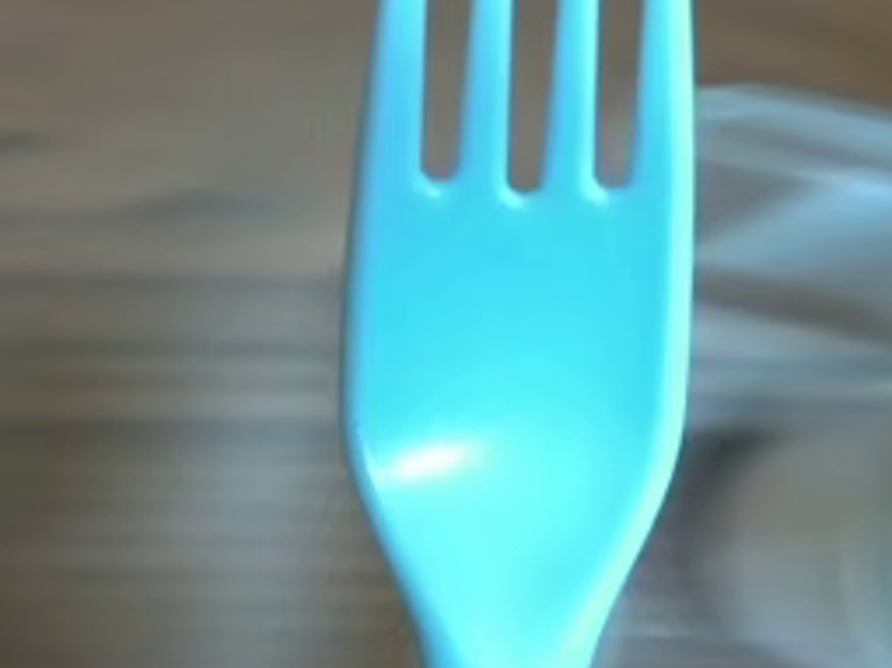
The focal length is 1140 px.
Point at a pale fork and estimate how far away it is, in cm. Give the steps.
Location: (515, 365)
Edge pixels: (343, 395), (678, 409)
Size in the image = √((678 − 343)² + (409 − 395)²) = 335 px
True size ≈ 2.9 cm
Distance = focal length × true size ÷ size in the image = 1140 × 2.9 ÷ 335 = 9.9 cm
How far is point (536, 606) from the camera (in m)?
0.094
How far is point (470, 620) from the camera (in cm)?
9.3
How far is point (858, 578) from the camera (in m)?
0.222
